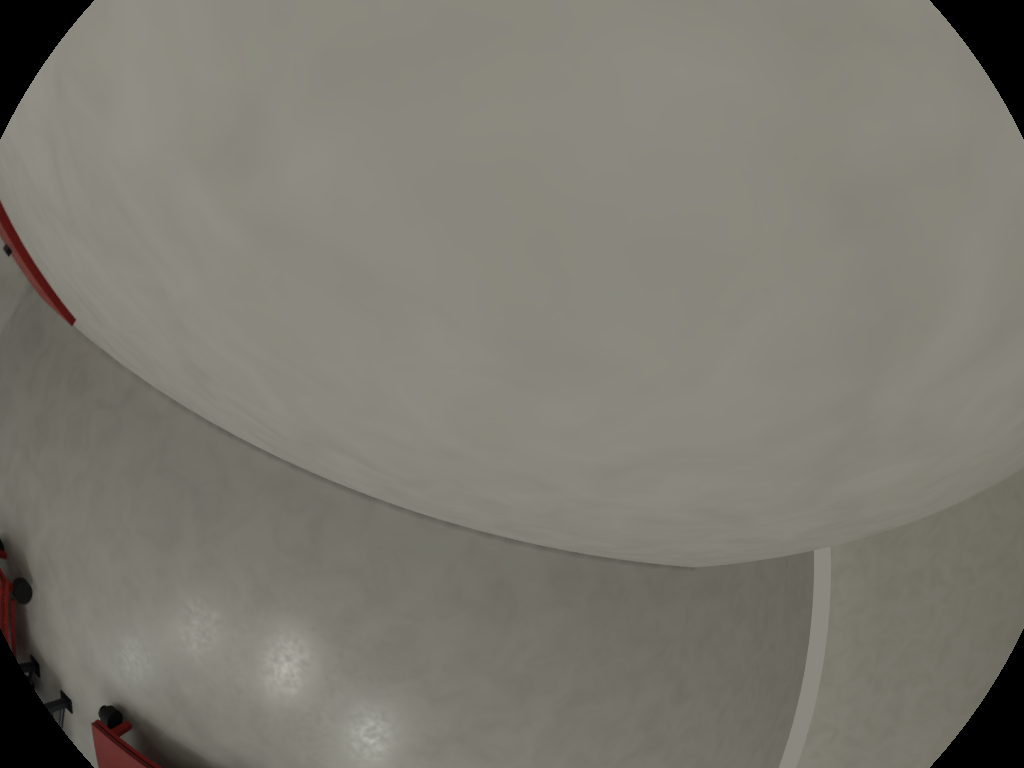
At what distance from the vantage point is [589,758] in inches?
63.29

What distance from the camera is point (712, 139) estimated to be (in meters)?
0.185

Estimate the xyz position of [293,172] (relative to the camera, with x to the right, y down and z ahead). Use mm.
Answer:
(-239, -231, 270)

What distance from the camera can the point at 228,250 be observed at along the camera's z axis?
38.1 centimetres

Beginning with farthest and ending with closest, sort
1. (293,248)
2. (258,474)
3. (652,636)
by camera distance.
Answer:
(652,636) → (258,474) → (293,248)

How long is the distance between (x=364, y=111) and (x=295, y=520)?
2.465 m

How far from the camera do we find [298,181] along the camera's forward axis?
280 mm

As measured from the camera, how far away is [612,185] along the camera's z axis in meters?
0.246

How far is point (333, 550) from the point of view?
1915mm

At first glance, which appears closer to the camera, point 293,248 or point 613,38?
point 613,38

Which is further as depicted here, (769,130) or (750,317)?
(750,317)

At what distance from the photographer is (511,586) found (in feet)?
7.328

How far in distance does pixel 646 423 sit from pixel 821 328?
33.6cm

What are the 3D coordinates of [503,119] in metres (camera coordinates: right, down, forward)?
(-0.007, -0.209, 0.215)

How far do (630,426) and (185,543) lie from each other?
2878 mm

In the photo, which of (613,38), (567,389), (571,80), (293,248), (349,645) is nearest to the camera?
(613,38)

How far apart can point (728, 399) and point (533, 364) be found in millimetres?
309

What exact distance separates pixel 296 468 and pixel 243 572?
888 millimetres

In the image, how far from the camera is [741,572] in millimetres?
3006

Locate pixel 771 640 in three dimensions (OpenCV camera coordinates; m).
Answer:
(3.475, 3.435, 2.695)

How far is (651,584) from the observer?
2.599 metres

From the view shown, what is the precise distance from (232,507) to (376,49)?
105.72 inches

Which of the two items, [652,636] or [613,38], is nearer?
[613,38]
